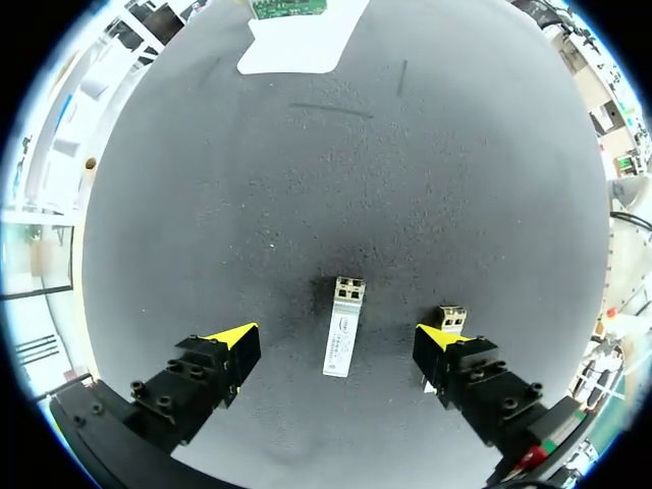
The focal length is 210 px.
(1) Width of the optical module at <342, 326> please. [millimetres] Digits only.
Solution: 14
